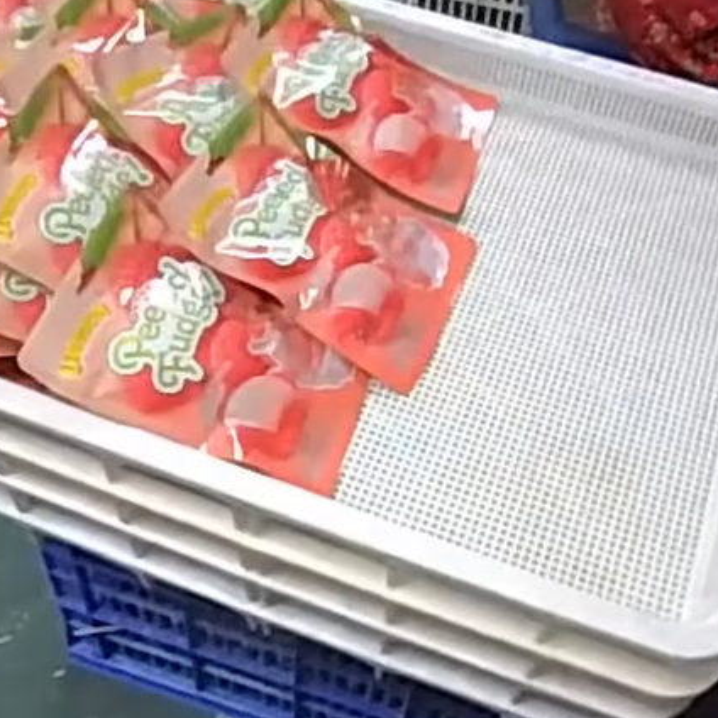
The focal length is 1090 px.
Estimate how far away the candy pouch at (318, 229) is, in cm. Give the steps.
Edges: (194, 159), (445, 327)
Physical span: about 22.1 cm
Apparent span = sqrt((445 - 194)^2 + (327 - 159)^2) = 302 px
Depth = focal length * physical span / apparent span = 1090 * 22.1 / 302 = 79.8 cm
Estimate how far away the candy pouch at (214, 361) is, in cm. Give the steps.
Edges: (66, 275), (346, 449)
Physical span: about 22.2 cm
Apparent span = sqrt((346 - 66)^2 + (449 - 275)^2) = 330 px
Depth = focal length * physical span / apparent span = 1090 * 22.2 / 330 = 73.3 cm
